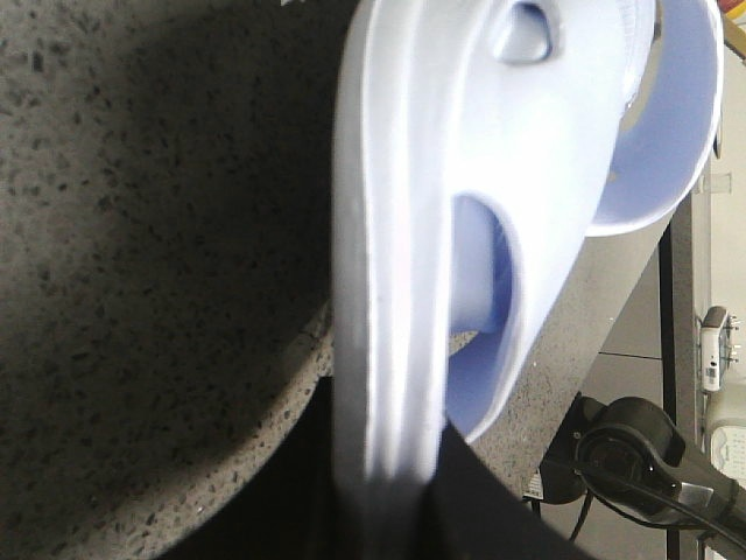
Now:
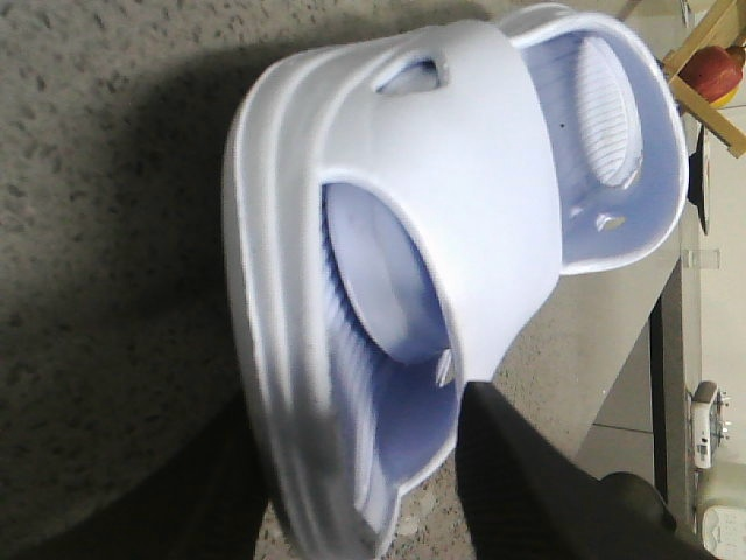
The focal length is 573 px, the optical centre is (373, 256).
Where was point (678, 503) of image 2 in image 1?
[687, 425]
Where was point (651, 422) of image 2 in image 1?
[659, 349]
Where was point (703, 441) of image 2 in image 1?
[712, 365]
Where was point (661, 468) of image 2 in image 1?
[670, 392]
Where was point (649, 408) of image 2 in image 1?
[658, 335]
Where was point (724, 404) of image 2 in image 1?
[734, 328]
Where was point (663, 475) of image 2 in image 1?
[672, 399]
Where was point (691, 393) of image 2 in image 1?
[701, 319]
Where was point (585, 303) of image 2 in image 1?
hidden
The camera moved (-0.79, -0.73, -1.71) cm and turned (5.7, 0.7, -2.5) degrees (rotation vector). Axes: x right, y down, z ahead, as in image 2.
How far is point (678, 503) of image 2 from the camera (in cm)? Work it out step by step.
In image 1: (687, 425)
Lens distortion: small
Without the rotation = (687, 425) rotated by (-5.7, -0.7, 2.5) degrees = (680, 502)
Shift in x = 680 - 678 = 2 px, too small to triangulate
Depth ~ 135.7 cm
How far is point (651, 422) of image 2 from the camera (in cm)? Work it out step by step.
In image 1: (659, 349)
Lens distortion: small
Without the rotation = (659, 349) rotated by (-5.7, -0.7, 2.5) degrees = (651, 420)
Shift in y = 420 - 422 = -2 px, too small to triangulate
Depth ~ 134.2 cm
